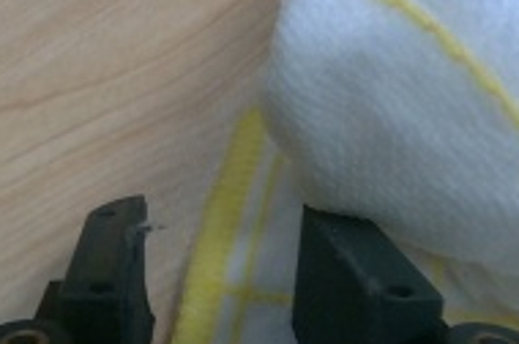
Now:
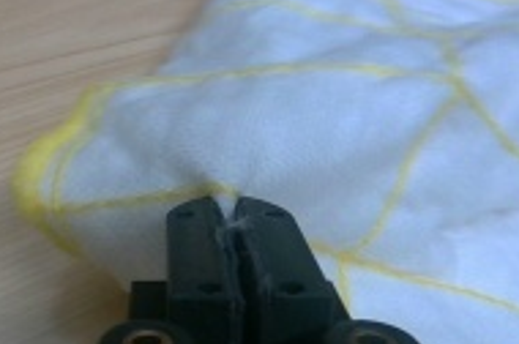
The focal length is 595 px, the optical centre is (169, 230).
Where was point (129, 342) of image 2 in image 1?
on the gripper
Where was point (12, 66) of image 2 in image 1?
out of view
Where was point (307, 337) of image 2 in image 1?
on the gripper
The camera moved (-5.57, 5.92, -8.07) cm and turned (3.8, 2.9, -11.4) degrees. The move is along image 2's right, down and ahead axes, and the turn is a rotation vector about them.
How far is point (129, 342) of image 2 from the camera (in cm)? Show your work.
In image 1: it moves with the camera, so can't triangulate
Estimated depth ≈ 7.3 cm
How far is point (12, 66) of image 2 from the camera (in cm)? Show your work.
In image 1: out of view, so can't triangulate
Estimated depth ≈ 18.9 cm
